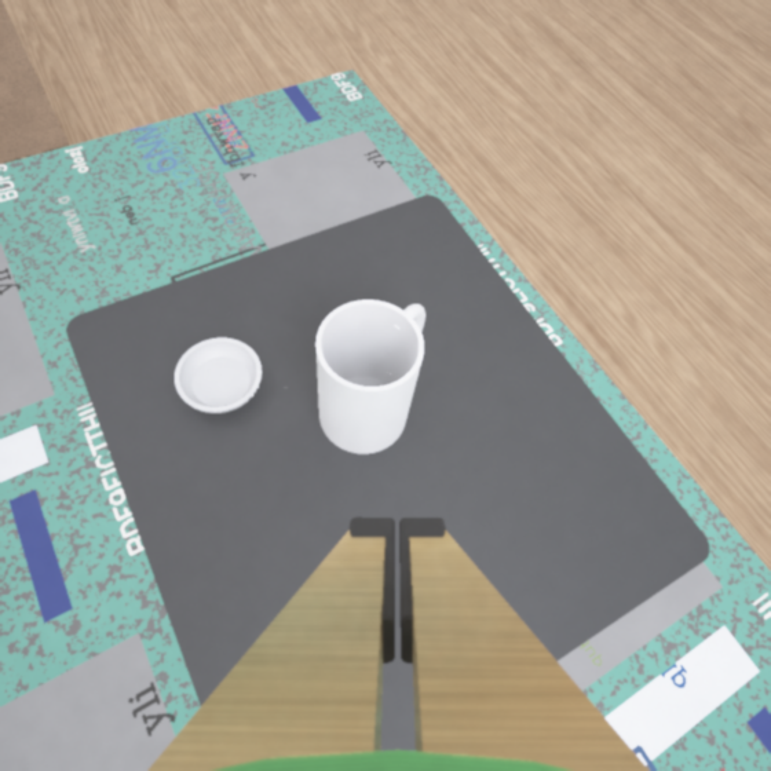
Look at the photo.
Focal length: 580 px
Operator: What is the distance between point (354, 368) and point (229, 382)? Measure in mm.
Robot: 109mm
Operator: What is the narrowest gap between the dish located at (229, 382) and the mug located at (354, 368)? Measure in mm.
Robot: 53mm
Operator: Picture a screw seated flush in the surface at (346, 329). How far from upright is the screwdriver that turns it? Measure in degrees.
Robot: 90°
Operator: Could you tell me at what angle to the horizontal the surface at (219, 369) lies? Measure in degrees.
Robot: 0°
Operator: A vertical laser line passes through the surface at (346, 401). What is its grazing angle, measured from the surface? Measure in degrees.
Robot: 0°
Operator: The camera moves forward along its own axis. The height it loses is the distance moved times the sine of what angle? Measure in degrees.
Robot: 61°
